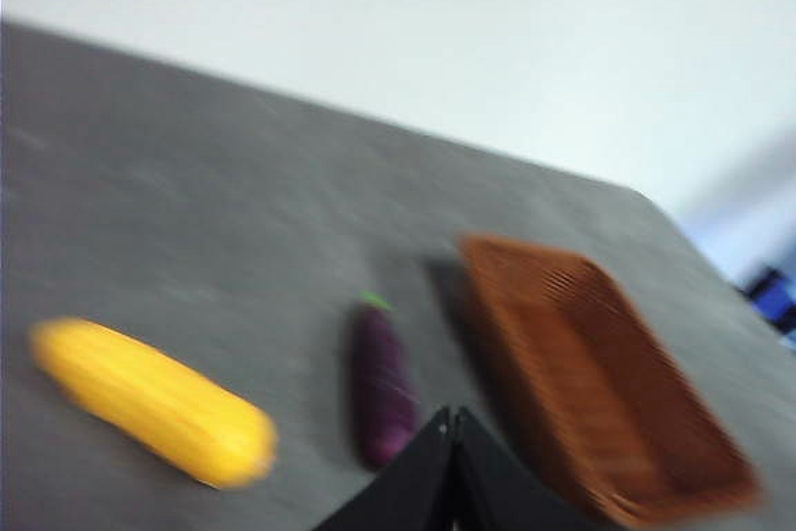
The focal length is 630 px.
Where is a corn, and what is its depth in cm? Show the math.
Location: (188, 419)
Opposite edges: (130, 434), (173, 361)
Apparent size = sqrt((173 - 130)**2 + (434 - 361)**2) = 85 px
Real size ~ 4.2 cm
Depth = focal length * real size / apparent size = 630 * 4.2 / 85 = 31.1 cm
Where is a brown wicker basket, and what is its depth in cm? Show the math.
Location: (622, 436)
Opposite edges: (476, 236), (680, 519)
Apparent size = sqrt((680 - 476)**2 + (519 - 236)**2) = 349 px
Real size ~ 28.5 cm
Depth = focal length * real size / apparent size = 630 * 28.5 / 349 = 51.4 cm
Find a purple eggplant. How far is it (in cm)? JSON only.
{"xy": [382, 394], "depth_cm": 39.7}
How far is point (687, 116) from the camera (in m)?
1.043
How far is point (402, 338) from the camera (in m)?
0.504
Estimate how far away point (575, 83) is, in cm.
88.3
